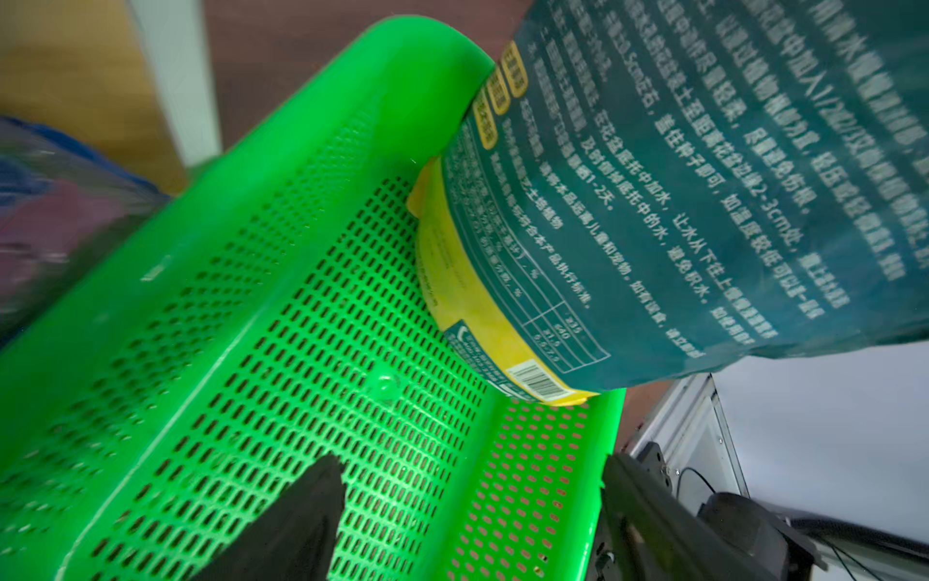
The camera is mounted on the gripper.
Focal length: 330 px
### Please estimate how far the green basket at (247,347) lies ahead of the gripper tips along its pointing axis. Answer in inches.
Estimated 3.8 inches.

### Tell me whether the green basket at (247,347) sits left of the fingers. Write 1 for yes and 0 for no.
1

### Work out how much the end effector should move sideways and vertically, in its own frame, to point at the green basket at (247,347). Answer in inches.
Shift 5.2 inches to the left and 1.2 inches down.

